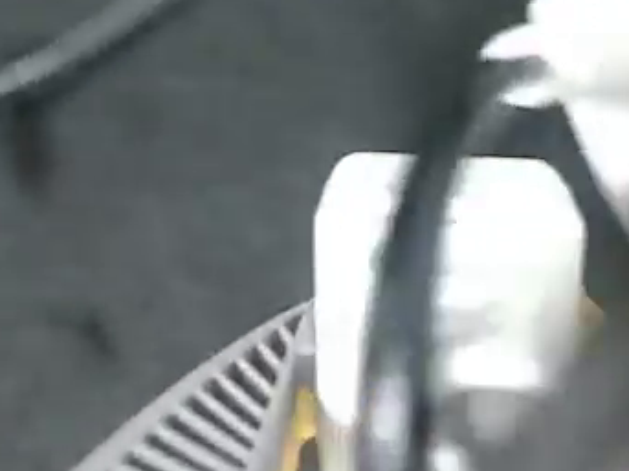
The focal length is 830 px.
Work out how far the surface at (85,94) is from the camera's viewpoint.
17.2cm.
Is the surface at (121,272) or is the surface at (598,244) the farther one from the camera?
The surface at (121,272).
If you measured straight from the surface at (598,244) to the surface at (85,94) with a ruler, what would you get?
10.5cm.
is the camera less than 9cm away from the surface at (202,30)
No.
What distance is the surface at (283,79) from the camera at?
16.1cm.
Checking: how far is the surface at (121,272) from the surface at (202,30)?
5.3cm.
Estimate the distance from the camera to the surface at (233,365).
11.3cm.
